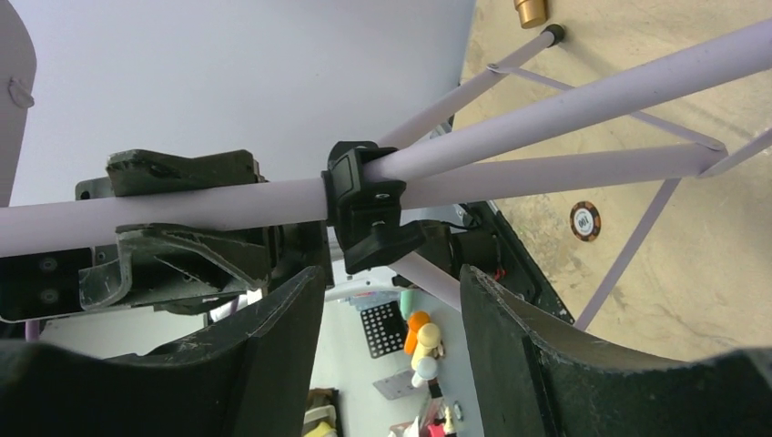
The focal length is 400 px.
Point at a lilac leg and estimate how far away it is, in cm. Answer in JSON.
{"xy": [733, 56], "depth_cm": 11.1}
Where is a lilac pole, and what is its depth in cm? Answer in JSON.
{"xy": [457, 99], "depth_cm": 26.7}
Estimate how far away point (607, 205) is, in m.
0.36
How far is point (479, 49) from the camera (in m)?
0.55
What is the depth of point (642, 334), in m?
0.34
